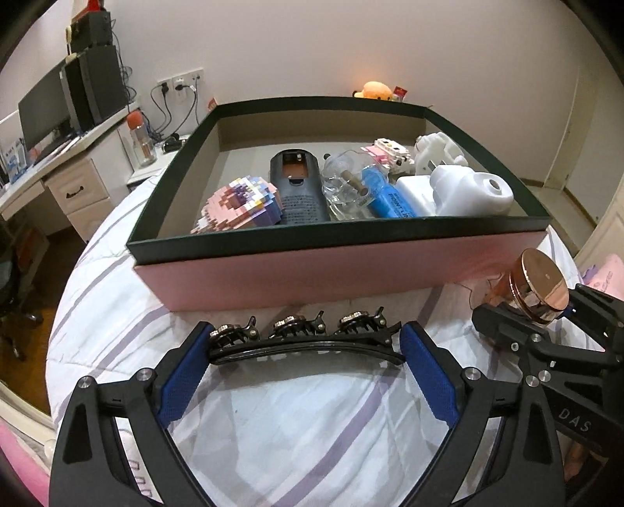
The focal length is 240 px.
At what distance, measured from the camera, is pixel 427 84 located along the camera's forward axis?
1008 millimetres

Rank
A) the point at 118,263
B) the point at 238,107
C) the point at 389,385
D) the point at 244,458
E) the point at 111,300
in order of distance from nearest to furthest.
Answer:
1. the point at 244,458
2. the point at 389,385
3. the point at 111,300
4. the point at 118,263
5. the point at 238,107

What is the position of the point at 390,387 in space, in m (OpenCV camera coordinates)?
(0.042, 0.066, 0.103)

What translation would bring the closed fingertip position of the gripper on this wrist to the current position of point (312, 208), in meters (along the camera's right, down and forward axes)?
(0.005, -0.068, 0.035)

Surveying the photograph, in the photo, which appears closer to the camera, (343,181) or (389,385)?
(389,385)

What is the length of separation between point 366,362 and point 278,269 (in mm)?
65

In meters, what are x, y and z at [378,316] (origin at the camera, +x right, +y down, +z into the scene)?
(0.036, 0.030, 0.114)

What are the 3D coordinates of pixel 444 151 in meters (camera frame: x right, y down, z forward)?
(0.121, -0.092, 0.170)

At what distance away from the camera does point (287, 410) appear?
0.096m

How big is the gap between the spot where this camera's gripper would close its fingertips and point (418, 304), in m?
0.069

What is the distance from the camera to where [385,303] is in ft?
0.440

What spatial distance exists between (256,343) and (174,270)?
5.1 centimetres

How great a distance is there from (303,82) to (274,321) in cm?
122.7

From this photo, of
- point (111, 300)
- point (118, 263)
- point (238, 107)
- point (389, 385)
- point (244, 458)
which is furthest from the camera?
point (238, 107)

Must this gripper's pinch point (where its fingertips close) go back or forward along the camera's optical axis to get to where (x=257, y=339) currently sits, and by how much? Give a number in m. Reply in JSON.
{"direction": "back", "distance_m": 0.023}

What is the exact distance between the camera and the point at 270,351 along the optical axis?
99 millimetres

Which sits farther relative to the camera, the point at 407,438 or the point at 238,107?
the point at 238,107

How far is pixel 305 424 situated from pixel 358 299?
0.075 m

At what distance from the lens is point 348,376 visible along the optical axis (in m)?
0.108

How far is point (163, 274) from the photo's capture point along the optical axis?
102 mm

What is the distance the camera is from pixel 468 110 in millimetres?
1133

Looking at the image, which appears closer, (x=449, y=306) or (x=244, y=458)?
(x=244, y=458)

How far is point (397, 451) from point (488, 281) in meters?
0.133

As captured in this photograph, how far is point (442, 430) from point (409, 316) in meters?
0.071

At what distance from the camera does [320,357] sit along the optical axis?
0.375ft

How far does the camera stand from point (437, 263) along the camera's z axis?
4.66 inches

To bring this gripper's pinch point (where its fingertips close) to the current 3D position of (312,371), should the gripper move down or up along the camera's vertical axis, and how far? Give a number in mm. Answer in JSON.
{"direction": "down", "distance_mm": 22}
